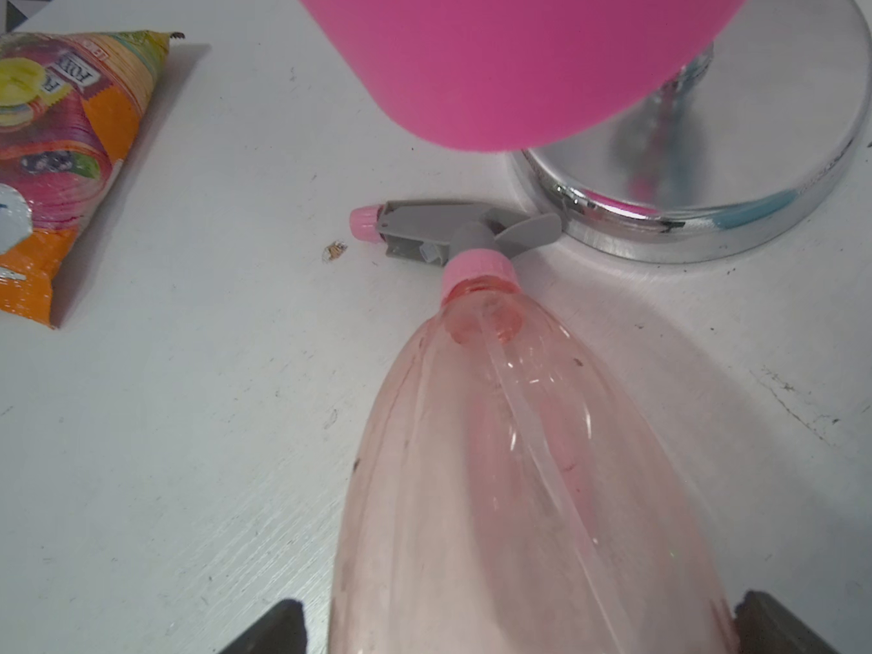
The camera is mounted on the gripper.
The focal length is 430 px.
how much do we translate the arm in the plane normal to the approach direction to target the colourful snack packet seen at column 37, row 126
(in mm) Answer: 230 millimetres left; 89 millimetres up
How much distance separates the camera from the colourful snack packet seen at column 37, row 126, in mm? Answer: approx. 213 millimetres
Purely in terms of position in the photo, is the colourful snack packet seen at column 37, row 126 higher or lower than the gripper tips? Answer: higher
